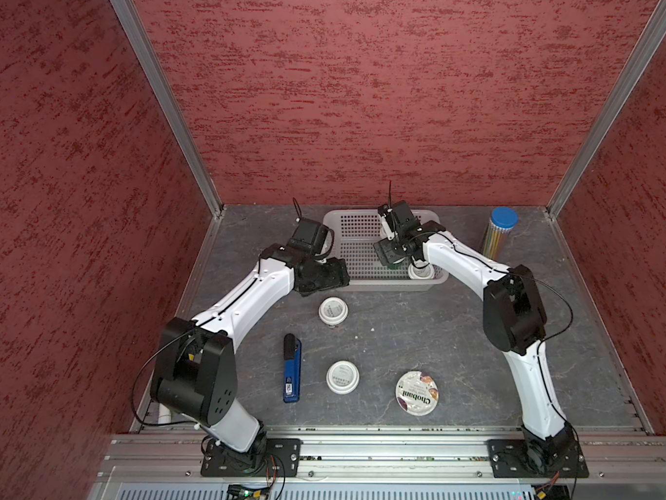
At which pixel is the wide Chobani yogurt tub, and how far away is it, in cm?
(417, 393), 79.1 cm
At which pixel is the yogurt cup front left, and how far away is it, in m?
(343, 377), 0.804 m
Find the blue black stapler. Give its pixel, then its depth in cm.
(292, 345), 86.5 cm
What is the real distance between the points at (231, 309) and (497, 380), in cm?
67.9
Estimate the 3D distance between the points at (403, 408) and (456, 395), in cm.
15.3
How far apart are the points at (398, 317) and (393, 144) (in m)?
0.512
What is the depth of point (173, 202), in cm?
101.0
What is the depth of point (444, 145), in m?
1.079
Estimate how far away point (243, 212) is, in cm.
121.4
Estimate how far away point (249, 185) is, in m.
1.207
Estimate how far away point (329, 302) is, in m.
0.913
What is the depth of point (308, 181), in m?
1.187
